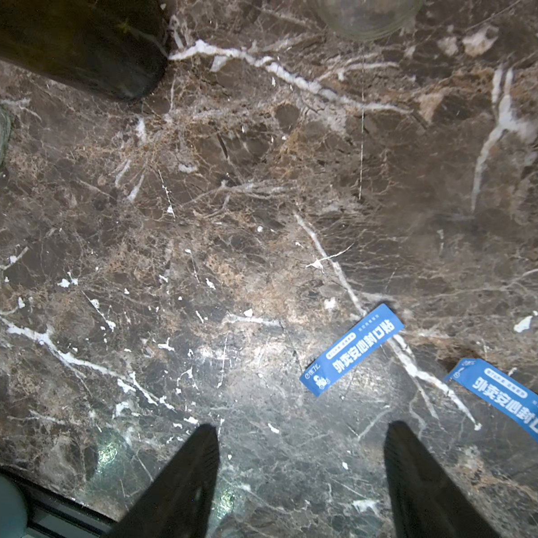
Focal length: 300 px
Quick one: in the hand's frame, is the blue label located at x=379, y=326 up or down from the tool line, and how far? down by 31 millimeters
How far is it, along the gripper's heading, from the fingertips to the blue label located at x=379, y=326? 97 millimeters
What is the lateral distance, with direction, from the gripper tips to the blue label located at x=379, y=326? right by 49 millimeters
